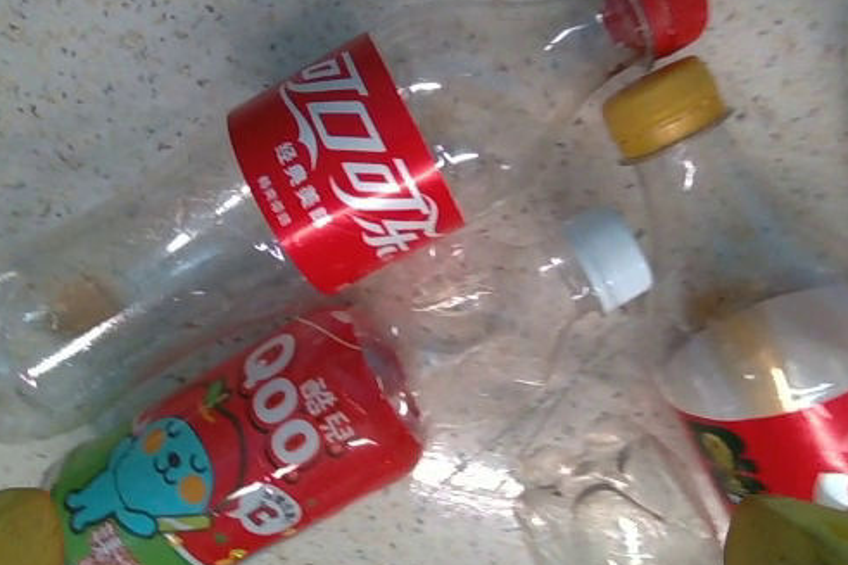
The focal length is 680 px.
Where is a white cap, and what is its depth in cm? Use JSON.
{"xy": [610, 256], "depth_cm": 19.0}
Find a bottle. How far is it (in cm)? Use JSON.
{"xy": [394, 140], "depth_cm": 16.9}
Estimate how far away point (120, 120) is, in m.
0.231
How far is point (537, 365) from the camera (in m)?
0.242
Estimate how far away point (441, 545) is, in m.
0.261
